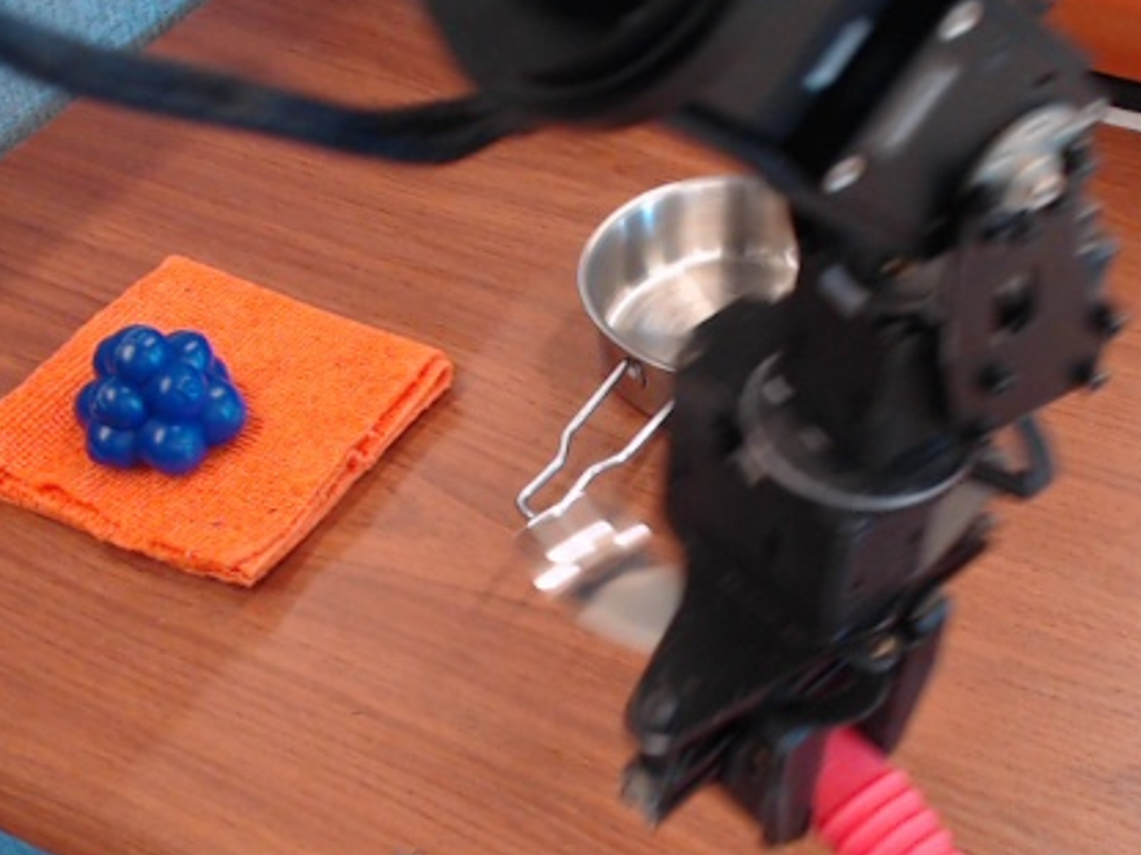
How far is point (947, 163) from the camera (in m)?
0.215
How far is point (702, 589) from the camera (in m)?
0.313
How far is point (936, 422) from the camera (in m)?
0.270
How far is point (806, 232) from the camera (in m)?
0.261
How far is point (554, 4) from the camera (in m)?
0.158
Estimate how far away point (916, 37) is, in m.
0.199
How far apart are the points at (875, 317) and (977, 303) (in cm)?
2.1
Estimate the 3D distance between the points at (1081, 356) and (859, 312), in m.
0.040
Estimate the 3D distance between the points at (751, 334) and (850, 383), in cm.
3.7
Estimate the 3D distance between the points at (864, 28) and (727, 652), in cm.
13.7
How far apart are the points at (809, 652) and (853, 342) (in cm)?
7.0
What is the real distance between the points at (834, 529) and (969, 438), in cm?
2.7
